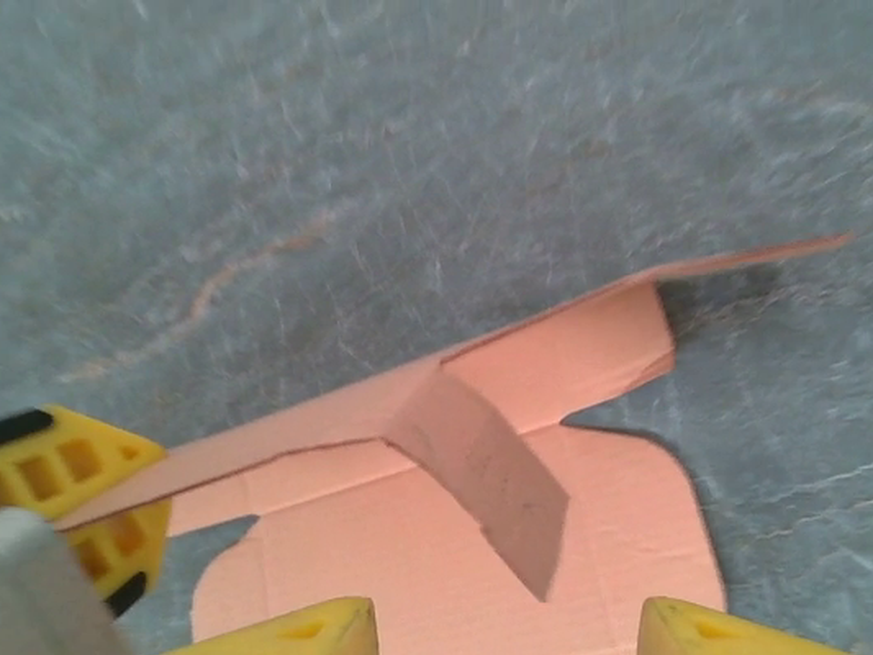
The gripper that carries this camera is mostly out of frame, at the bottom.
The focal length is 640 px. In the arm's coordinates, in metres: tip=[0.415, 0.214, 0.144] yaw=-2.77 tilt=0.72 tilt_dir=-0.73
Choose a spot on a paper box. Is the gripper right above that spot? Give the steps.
Paper box: at (631, 508)
Going straight down, the gripper lands at: (652, 558)
Gap right in the picture ≈ -0.006 m
Gap up in the picture ≈ 0.016 m
Picture right, in the arm's axes = (cos(yaw), sin(yaw)) = (cos(-2.77), sin(-2.77)) = (-0.932, -0.363)
Picture up, in the arm's axes = (-sin(yaw), cos(yaw)) = (0.363, -0.932)
Move = gap right * picture right + gap up * picture up = -0.006 * (-0.932, -0.363) + 0.016 * (0.363, -0.932) = (0.011, -0.013) m
New position = tip + move = (0.415, 0.214) + (0.011, -0.013) = (0.426, 0.201) m
Length of the move = sqrt(0.011^2 + (-0.013)^2) = 0.017 m
Lined up (within 0.02 m)? 0.017 < 0.02, so yes
